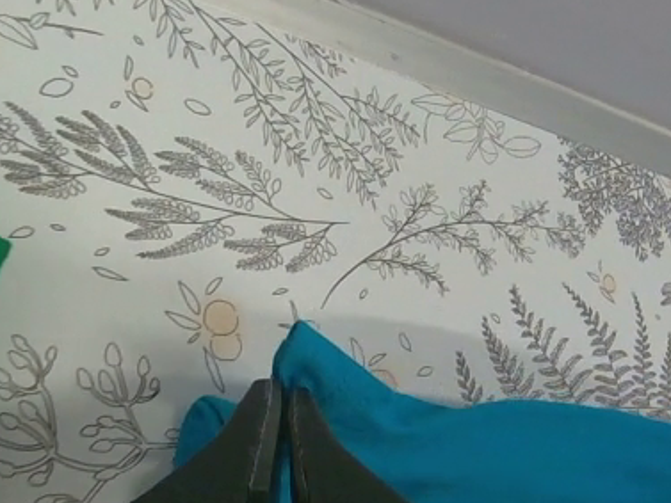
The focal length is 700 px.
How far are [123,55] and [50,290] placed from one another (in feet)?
0.227

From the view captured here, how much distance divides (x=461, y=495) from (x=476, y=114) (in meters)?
0.137

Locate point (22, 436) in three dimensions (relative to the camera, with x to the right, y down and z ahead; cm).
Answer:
(-7.6, 4.4, 16.0)

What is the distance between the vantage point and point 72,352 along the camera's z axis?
0.170 meters

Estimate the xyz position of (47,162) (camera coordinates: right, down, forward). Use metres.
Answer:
(-0.074, -0.023, 0.177)

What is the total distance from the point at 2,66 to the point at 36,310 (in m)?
0.063

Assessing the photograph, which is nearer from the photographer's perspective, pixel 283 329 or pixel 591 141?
pixel 283 329

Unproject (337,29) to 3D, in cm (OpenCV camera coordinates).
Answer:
(0.0, -7.6, 24.7)

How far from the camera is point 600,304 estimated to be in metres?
0.287

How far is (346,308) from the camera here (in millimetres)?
219

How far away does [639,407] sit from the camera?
0.289 m

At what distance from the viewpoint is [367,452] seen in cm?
20.2

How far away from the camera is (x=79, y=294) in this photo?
175 mm

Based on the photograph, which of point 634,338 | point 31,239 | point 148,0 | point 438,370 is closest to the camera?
point 31,239

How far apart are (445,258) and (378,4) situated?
9.9cm

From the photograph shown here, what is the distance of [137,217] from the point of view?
7.38 inches

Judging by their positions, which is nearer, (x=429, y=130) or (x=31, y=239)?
(x=31, y=239)

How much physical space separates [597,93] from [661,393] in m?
0.134

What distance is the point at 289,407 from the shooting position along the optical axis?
0.124 m

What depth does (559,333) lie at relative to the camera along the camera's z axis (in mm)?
271

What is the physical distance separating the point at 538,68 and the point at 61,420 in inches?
9.36

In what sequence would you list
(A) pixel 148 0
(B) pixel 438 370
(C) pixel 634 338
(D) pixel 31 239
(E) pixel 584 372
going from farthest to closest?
1. (C) pixel 634 338
2. (E) pixel 584 372
3. (B) pixel 438 370
4. (A) pixel 148 0
5. (D) pixel 31 239

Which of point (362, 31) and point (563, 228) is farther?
point (563, 228)
